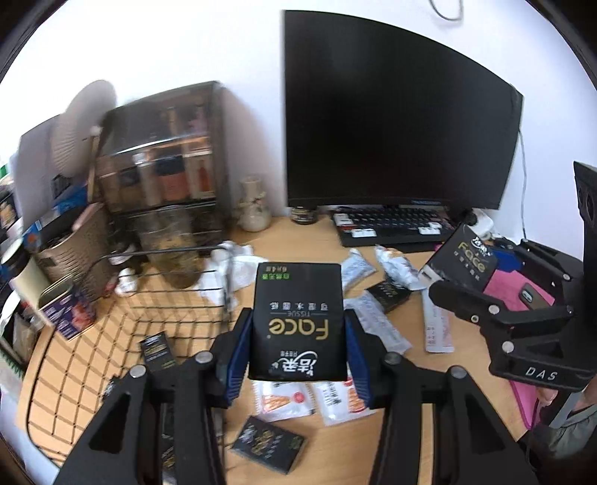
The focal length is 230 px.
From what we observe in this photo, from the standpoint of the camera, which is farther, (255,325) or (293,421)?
(293,421)

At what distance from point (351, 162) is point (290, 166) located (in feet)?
0.317

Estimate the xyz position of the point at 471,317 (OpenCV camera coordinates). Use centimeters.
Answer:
(10.6, 3.7, 10.4)

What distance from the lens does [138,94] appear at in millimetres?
315

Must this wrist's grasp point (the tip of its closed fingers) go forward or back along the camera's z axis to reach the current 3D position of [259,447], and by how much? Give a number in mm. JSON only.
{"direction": "forward", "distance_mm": 29}

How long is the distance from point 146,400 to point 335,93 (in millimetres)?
361

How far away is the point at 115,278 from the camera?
0.352 meters

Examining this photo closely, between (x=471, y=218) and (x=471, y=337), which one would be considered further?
(x=471, y=218)

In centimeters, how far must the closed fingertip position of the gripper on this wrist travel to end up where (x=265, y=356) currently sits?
3.8

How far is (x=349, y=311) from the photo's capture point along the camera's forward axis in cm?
10.9

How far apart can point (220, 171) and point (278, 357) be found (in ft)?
1.230

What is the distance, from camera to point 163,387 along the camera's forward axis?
60 millimetres

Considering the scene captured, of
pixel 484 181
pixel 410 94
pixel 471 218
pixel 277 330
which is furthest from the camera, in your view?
pixel 471 218

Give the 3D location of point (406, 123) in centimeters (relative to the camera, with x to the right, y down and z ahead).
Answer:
(17.8, -21.1, 29.3)

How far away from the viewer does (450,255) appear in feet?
0.431

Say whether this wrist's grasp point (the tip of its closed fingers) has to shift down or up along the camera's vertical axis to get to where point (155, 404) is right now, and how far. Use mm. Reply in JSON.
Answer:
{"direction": "down", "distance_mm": 17}

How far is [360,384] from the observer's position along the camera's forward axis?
0.074m

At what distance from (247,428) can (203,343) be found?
0.451 ft

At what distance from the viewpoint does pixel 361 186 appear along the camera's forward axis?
0.362m

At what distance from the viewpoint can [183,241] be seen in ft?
1.016

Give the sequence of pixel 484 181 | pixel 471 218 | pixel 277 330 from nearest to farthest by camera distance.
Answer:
pixel 277 330, pixel 484 181, pixel 471 218

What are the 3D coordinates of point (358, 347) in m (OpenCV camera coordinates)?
(0.025, 0.036, 0.082)

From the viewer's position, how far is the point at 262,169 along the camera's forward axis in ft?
1.569

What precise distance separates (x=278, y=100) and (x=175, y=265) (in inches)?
14.54

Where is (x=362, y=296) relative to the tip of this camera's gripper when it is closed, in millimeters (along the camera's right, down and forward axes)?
(94, 25, 181)

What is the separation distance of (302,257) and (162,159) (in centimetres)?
30.2

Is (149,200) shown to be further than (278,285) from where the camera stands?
Yes
